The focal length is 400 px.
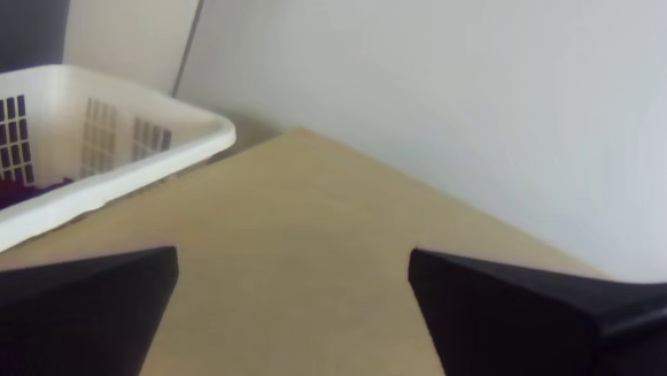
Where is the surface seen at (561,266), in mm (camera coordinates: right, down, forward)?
(301, 106, 453)

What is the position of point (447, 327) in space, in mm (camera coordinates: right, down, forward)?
(28, 33, 89)

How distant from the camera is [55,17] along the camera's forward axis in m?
0.92

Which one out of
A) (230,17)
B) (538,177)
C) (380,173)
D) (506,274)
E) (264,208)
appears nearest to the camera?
(506,274)

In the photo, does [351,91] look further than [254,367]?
Yes

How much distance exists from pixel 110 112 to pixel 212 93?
305mm

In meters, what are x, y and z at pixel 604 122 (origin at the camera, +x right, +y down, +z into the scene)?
(0.452, -0.097, 0.538)

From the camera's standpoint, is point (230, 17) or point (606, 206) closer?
point (606, 206)

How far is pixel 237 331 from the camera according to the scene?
0.23m

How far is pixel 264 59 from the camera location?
73.5cm

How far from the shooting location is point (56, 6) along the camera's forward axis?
0.90 metres

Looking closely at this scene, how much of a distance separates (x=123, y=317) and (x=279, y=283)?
21.9 cm

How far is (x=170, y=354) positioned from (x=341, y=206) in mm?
253

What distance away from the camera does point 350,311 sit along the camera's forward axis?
0.29m

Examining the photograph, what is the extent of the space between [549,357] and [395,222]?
370 mm

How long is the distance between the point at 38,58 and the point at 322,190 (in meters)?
1.12

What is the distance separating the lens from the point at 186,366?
199 millimetres

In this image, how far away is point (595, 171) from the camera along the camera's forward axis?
1.871 feet

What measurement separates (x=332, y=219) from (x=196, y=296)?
174mm

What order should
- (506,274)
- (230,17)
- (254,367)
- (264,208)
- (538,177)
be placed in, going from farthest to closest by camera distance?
(230,17), (538,177), (264,208), (254,367), (506,274)

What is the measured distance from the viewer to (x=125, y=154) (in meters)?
0.54

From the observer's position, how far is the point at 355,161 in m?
0.54

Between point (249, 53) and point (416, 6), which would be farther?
point (249, 53)
